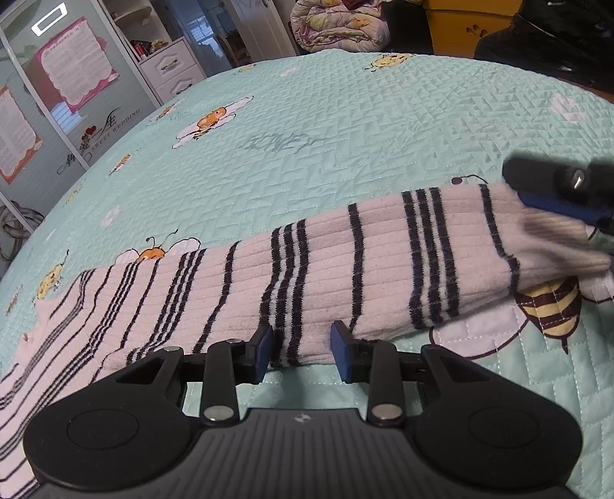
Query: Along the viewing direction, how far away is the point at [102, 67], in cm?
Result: Approx. 123.3 cm.
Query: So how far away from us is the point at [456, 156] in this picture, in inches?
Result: Approx. 7.8 in.
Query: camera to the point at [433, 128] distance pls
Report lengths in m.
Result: Approx. 0.232 m.
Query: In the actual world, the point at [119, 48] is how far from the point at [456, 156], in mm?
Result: Approx. 2191 mm.
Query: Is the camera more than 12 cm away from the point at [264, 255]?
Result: Yes.
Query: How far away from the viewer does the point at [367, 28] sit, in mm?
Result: Approx. 782 mm.
